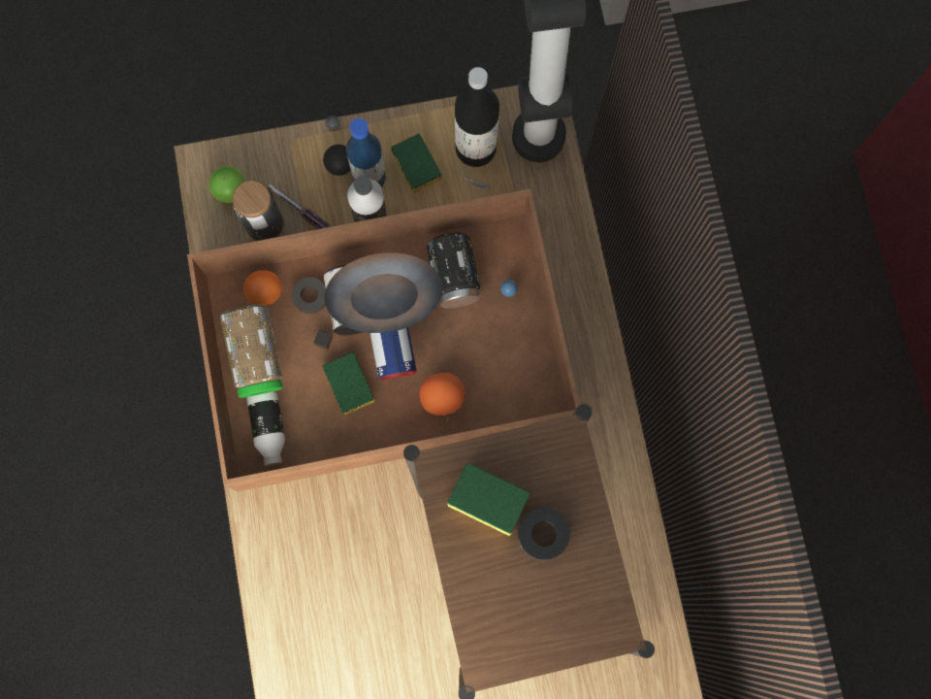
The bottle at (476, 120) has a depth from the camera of 2.0 m.
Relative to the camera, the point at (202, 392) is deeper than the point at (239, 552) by 0.9 m.
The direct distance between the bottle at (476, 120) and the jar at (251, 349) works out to 0.5 m.
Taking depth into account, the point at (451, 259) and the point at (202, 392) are 1.1 m apart.
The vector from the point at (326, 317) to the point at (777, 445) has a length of 0.8 m.
